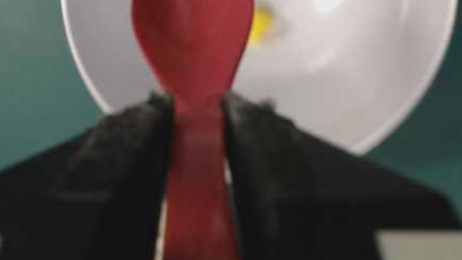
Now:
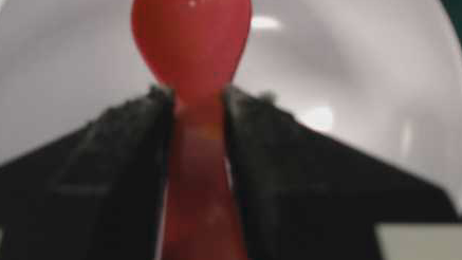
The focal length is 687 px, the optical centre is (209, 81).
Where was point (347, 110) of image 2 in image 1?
out of view
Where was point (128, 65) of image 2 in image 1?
out of view
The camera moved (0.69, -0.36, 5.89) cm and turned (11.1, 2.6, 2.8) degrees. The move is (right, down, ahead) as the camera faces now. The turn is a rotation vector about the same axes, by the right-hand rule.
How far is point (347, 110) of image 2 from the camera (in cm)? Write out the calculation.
Match in image 1: out of view, so can't triangulate
Depth by eye ≈ 24.2 cm
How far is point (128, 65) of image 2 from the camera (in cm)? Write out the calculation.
Match in image 1: out of view, so can't triangulate
Depth by eye ≈ 25.8 cm
